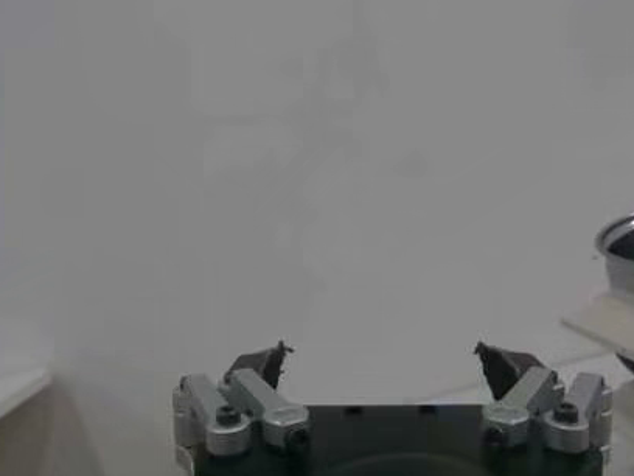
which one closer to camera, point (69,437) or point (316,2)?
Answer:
Point (316,2)
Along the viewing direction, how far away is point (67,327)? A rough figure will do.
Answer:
Approx. 69 cm
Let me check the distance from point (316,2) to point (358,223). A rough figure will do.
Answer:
Approx. 27 cm
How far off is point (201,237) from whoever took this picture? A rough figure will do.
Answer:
Approx. 66 cm
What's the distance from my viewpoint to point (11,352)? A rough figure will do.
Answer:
Approx. 70 cm
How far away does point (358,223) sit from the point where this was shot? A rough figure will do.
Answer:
Approx. 65 cm
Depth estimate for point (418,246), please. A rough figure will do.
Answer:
Approx. 65 cm
